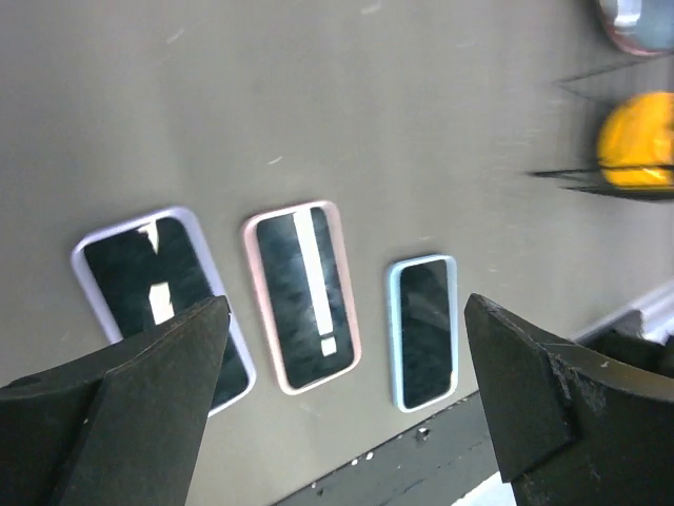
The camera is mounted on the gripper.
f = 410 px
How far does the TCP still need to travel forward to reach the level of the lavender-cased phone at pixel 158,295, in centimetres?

8

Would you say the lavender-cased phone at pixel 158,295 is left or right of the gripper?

left

